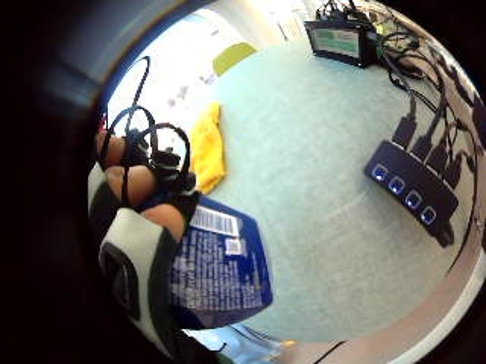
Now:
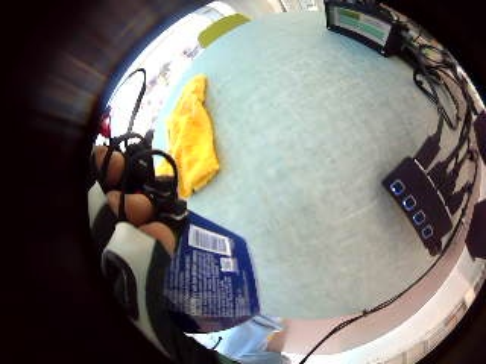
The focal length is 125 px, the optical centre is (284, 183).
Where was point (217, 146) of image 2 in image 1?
[225, 157]
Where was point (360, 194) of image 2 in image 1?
[345, 188]
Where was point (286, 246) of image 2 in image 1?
[274, 246]
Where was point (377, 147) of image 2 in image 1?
[357, 143]
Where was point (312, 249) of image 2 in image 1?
[300, 250]
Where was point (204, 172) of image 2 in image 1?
[212, 176]
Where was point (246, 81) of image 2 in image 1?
[250, 106]
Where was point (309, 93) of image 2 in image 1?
[296, 110]
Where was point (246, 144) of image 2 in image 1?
[247, 155]
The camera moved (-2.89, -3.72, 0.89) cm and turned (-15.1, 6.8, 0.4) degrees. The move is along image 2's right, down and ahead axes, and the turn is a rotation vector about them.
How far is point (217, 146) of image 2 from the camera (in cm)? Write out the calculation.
Same point in image 1: (225, 157)
Lens distortion: too large to triangulate
Estimated depth: about 15.2 cm
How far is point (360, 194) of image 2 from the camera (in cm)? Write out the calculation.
Same point in image 1: (345, 188)
Lens distortion: too large to triangulate
Estimated depth: about 10.9 cm
